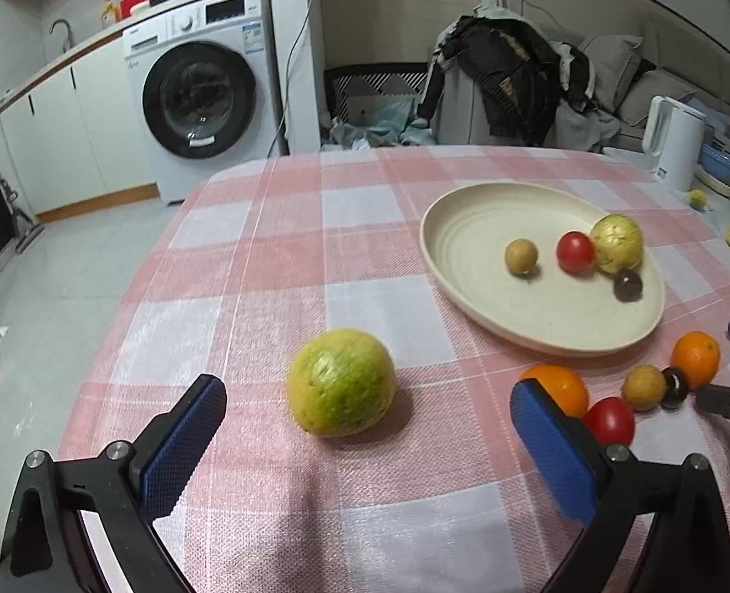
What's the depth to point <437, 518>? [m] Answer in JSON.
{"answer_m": 0.125}

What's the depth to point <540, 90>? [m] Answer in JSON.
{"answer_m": 0.868}

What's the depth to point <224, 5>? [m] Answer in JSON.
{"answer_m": 0.782}

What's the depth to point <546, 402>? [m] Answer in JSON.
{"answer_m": 0.092}

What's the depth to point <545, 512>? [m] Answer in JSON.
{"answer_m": 0.119}

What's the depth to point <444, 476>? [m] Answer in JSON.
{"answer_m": 0.140}

